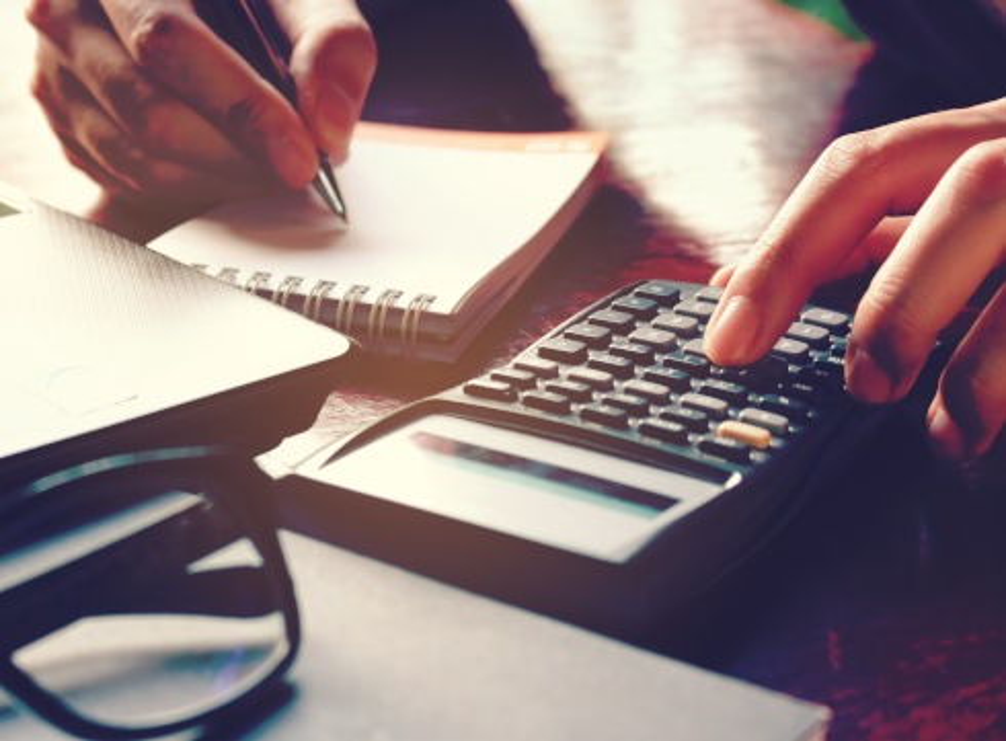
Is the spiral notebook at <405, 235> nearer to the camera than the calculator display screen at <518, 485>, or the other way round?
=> the calculator display screen
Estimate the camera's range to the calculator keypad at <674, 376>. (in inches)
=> 16.2 in
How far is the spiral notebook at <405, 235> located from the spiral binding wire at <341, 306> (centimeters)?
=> 5.3 cm
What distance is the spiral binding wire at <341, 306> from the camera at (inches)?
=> 18.5 in
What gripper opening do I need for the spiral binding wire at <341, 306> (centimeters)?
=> 1.0 cm
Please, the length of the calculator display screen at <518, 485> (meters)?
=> 0.072 m
